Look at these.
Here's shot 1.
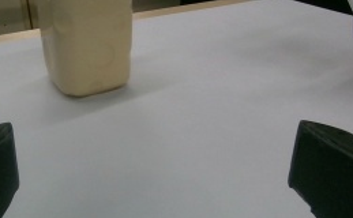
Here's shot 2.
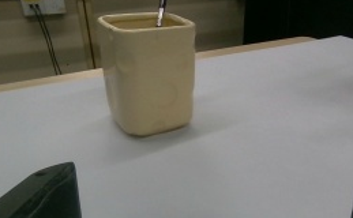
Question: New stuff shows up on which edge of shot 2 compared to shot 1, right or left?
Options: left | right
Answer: left

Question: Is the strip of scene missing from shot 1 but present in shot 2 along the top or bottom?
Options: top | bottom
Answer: top

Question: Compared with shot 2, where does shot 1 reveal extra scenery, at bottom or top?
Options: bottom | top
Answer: bottom

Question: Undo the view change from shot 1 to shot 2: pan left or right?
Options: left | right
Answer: right

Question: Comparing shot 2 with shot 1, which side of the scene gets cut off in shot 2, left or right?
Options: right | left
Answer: right

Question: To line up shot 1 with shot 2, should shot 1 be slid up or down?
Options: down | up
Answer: down

